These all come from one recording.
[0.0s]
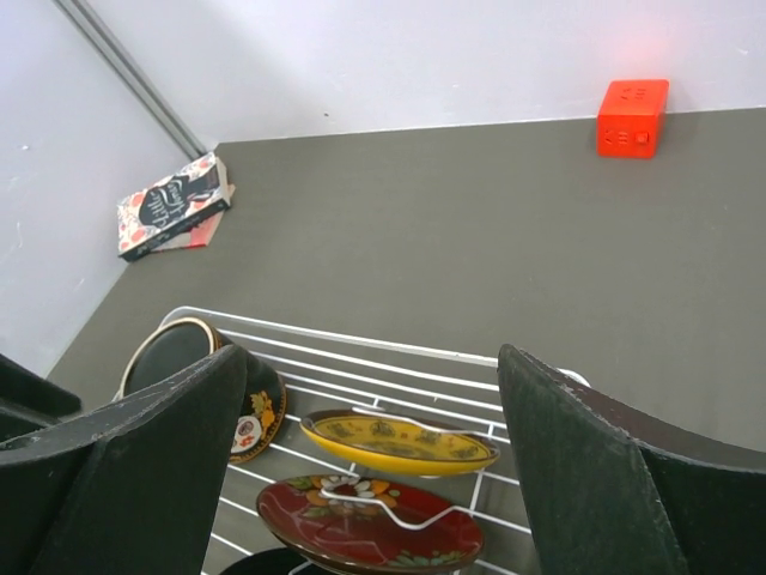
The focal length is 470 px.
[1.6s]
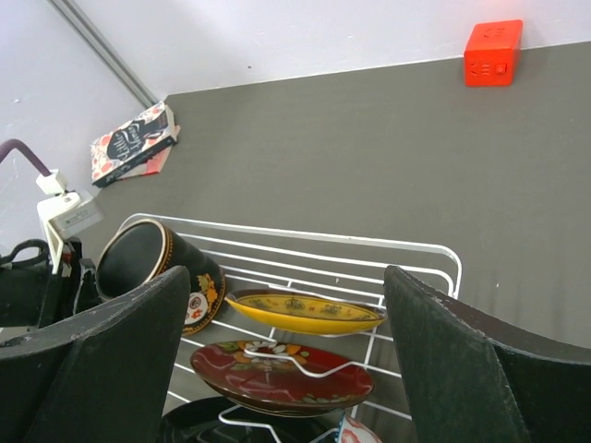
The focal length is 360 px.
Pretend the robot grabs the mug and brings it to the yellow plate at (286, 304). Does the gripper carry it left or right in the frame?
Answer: right
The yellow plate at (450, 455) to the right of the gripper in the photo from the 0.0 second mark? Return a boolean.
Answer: True
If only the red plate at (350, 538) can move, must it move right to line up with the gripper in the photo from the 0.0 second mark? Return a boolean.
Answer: True
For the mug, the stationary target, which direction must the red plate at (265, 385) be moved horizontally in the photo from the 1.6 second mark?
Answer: left
